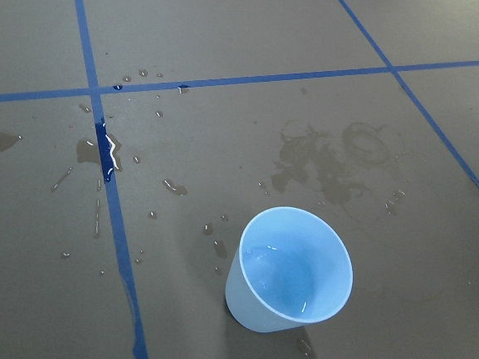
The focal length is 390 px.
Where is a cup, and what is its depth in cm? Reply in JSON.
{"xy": [290, 275], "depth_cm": 31.1}
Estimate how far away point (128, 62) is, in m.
0.44
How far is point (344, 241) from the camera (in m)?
0.36
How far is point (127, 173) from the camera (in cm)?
35.6
